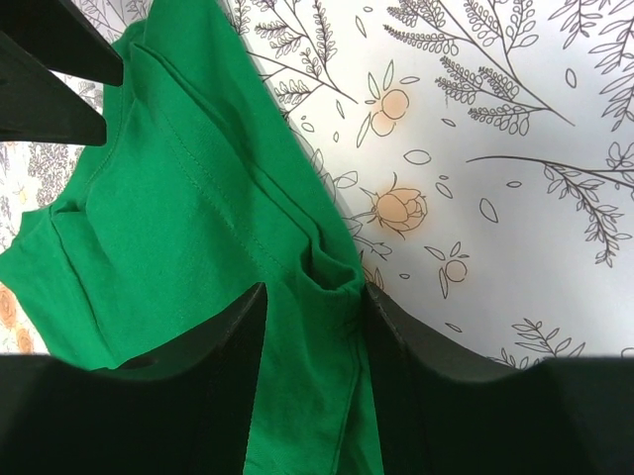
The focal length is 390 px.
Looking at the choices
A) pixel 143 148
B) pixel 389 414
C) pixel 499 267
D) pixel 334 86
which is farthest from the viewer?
pixel 143 148

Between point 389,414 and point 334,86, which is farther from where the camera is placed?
point 334,86

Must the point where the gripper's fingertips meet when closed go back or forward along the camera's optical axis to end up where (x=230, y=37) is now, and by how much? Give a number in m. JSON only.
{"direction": "forward", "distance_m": 0.021}

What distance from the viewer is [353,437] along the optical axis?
6.04 inches

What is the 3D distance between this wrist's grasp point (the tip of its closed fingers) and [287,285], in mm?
15

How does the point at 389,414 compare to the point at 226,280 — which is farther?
the point at 226,280

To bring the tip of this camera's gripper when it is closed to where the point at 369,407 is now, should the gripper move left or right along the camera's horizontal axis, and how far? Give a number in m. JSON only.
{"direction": "right", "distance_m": 0.021}

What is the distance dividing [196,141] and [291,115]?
41mm

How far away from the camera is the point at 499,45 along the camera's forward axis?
122 millimetres

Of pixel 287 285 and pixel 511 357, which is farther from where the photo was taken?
pixel 287 285

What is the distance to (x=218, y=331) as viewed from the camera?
0.096 meters

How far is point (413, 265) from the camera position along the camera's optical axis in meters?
0.144

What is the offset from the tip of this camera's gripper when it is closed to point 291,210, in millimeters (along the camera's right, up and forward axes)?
(-9, 32, 11)

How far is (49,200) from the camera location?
27.6cm

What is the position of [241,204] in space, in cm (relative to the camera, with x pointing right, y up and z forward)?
(-3.2, 1.6, 16.3)

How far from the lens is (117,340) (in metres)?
0.225

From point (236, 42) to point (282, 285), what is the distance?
109 mm

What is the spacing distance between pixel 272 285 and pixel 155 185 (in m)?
0.069

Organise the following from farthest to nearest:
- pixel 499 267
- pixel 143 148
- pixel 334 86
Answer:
pixel 143 148 > pixel 334 86 > pixel 499 267

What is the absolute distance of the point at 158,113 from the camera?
6.48 inches

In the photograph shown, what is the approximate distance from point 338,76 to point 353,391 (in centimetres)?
12.3

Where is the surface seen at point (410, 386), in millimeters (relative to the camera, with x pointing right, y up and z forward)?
(18, -27, 73)

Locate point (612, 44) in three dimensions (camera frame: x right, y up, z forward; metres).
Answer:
(0.083, 0.056, 0.108)

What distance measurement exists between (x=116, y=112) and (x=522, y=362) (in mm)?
224

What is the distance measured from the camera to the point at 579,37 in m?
0.112

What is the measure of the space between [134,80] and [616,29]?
0.596ft

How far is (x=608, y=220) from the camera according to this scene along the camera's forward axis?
0.368 ft
